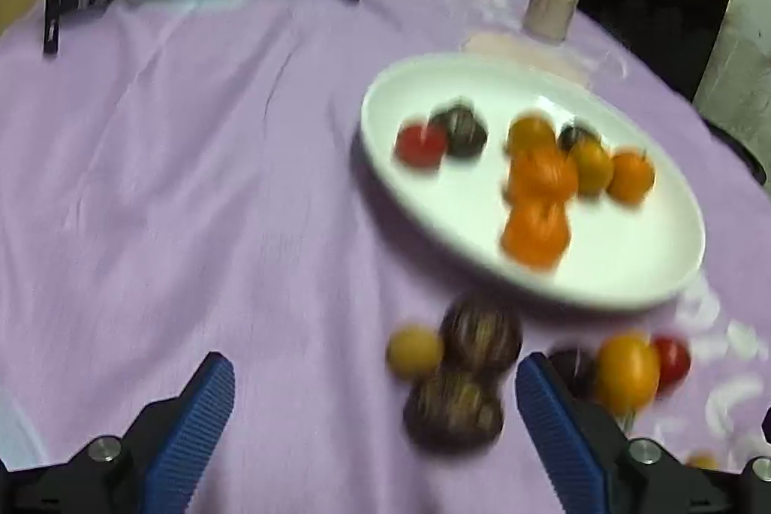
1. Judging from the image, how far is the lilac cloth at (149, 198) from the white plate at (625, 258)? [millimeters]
297 mm
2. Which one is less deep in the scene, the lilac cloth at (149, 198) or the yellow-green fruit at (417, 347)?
the yellow-green fruit
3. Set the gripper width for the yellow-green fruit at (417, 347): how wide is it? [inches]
0.9 in
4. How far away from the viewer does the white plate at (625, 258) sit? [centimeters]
27.1 cm
